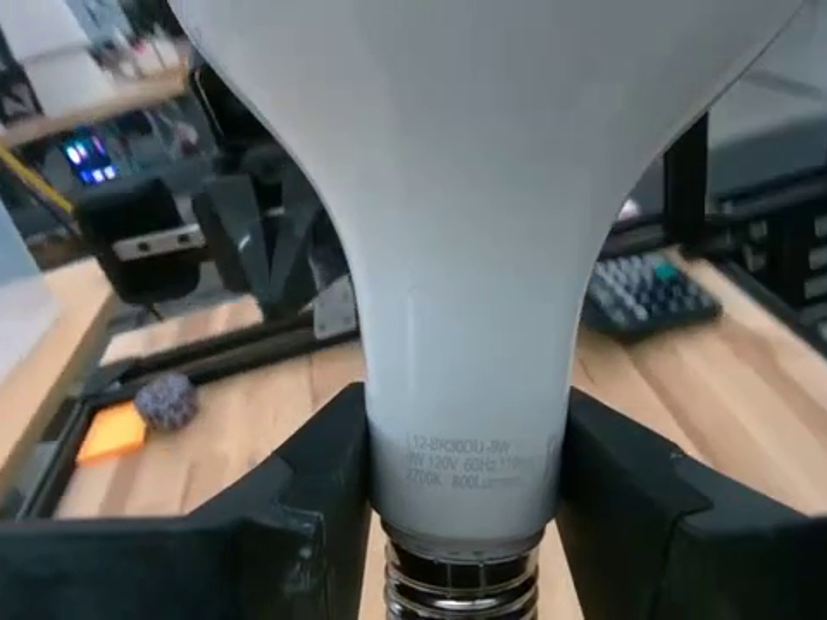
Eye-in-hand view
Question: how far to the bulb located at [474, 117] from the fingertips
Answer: Roughly 6.2 centimetres.

